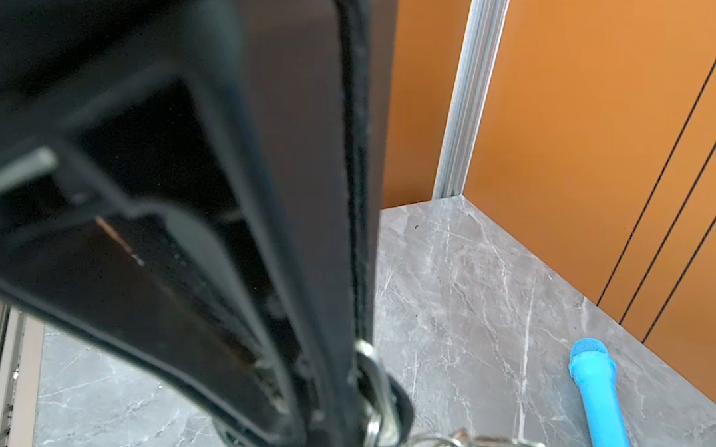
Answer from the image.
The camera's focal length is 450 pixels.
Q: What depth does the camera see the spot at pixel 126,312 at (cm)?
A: 7.2 centimetres.
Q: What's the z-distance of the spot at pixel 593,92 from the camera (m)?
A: 0.620 metres.
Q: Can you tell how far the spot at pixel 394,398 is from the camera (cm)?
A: 7.8 centimetres.
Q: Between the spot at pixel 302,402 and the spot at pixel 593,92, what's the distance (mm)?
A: 672 millimetres.
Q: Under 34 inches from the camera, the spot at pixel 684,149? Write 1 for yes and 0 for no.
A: 1
